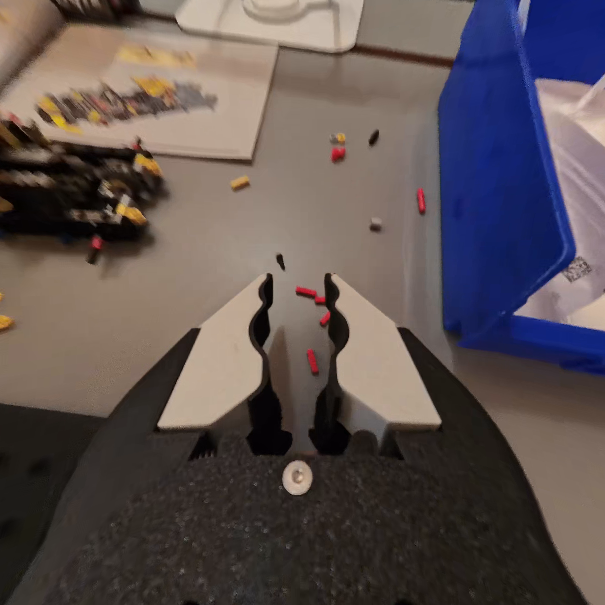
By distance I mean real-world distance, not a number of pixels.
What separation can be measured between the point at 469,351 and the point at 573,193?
109mm

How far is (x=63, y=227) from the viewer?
18.6 centimetres

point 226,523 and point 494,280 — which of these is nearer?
point 226,523

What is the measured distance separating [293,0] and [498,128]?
362 millimetres

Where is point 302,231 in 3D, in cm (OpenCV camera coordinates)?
(0.0, -5.9, 21.0)

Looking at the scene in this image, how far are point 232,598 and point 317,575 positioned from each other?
0.013 meters

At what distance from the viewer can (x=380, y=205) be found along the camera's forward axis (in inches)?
8.76

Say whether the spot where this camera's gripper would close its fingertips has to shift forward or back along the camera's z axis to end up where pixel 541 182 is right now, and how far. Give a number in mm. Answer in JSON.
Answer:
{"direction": "back", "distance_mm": 49}

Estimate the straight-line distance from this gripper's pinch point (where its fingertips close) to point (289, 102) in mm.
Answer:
232

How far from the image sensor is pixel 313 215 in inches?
8.52

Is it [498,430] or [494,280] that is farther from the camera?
[494,280]

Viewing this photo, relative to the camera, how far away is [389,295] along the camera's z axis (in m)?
0.191

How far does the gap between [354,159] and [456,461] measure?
0.254 metres

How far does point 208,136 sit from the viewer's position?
245 mm

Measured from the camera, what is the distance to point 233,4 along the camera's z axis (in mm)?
335

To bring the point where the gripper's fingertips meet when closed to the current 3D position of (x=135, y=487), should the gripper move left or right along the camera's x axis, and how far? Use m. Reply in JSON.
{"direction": "left", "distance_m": 0.033}

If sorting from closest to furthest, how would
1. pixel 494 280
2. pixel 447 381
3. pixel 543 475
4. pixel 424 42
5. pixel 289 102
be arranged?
pixel 447 381, pixel 494 280, pixel 543 475, pixel 289 102, pixel 424 42

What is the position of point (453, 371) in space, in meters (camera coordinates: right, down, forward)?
(0.102, 0.047, 0.172)

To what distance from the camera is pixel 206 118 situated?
0.254 metres

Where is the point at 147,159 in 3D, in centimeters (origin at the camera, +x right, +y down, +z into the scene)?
(-12.6, -11.6, 20.6)

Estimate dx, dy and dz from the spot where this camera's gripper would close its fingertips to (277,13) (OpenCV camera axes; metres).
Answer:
(-0.031, -0.351, 0.170)

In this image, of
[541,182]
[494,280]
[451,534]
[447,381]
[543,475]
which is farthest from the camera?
[543,475]

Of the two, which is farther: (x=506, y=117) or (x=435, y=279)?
(x=435, y=279)

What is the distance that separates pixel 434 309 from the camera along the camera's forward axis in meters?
0.188

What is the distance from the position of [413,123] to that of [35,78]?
39.5 centimetres

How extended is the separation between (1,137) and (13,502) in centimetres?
22.5

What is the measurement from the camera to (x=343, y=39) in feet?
1.024
